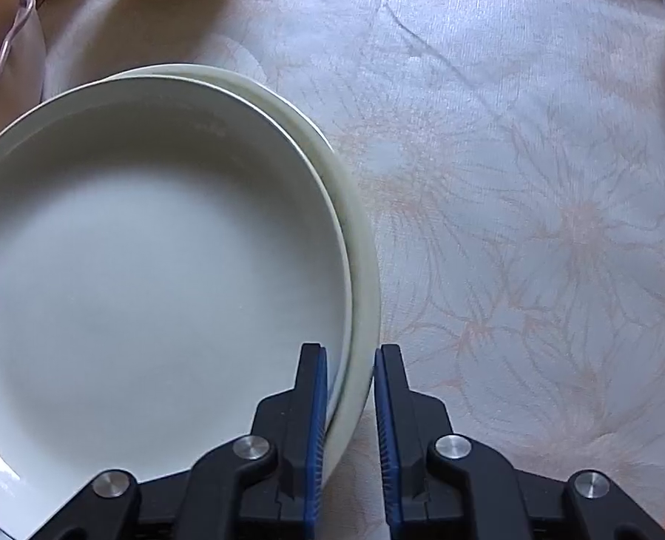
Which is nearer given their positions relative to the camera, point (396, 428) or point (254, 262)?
point (396, 428)

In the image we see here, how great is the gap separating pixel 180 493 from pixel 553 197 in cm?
15.2

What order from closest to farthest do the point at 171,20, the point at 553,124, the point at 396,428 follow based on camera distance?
the point at 396,428, the point at 553,124, the point at 171,20

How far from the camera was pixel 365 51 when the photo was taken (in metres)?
0.179

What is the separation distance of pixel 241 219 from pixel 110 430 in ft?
0.278

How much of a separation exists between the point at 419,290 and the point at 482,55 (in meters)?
0.103

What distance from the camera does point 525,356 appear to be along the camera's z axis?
0.144m

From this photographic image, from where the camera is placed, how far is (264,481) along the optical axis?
74 mm

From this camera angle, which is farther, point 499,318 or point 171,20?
point 171,20

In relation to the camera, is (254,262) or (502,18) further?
(502,18)

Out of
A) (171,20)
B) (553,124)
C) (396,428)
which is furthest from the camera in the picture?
(171,20)

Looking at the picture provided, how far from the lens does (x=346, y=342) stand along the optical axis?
0.383 ft

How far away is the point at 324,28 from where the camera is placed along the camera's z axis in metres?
0.186

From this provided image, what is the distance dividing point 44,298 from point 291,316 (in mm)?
103

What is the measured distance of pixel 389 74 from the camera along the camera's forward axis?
0.175 meters

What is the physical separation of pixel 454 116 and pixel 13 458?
21.3 centimetres

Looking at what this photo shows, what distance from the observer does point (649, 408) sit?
5.16 inches

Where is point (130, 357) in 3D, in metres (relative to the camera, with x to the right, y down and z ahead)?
(-0.068, 0.030, 0.141)

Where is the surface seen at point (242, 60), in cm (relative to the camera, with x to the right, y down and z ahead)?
(-4.2, -9.5, 19.1)

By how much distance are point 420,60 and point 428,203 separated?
0.064m

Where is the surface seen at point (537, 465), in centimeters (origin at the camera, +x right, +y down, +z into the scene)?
(6.9, 6.8, 13.5)

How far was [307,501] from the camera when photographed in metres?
0.070

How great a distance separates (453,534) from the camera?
0.066m
